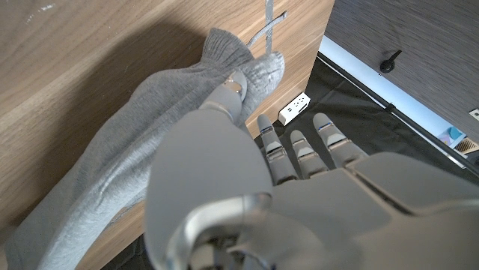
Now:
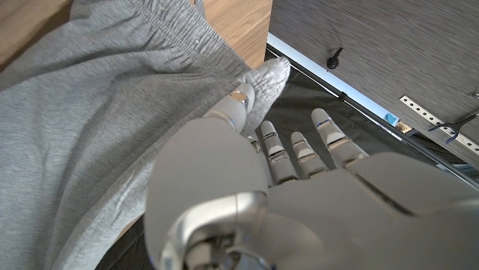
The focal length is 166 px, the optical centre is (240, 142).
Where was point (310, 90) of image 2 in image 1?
[355, 98]
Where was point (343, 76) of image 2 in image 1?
[399, 81]
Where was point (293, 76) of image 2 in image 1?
[339, 82]
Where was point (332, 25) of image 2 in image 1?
[392, 26]
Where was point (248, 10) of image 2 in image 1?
[304, 35]
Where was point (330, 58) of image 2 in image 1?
[385, 60]
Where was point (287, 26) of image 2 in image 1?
[339, 25]
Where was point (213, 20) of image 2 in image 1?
[275, 47]
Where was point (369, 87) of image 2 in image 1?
[429, 95]
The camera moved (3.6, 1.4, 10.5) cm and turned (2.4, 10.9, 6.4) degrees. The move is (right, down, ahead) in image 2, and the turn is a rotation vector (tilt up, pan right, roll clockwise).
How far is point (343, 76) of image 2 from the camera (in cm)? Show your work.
Same point in image 1: (399, 81)
Lens distortion: small
Corrected for the turn = (399, 81) rotated by (-2.4, -10.9, -6.4) degrees = (340, 83)
Parallax in y = 83 - 76 = 7 px, too small to triangulate
Depth ≈ 127.4 cm
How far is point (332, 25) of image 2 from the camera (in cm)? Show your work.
Same point in image 1: (392, 26)
Lens distortion: small, but non-square pixels can throw off triangulation
Depth ≈ 117.2 cm
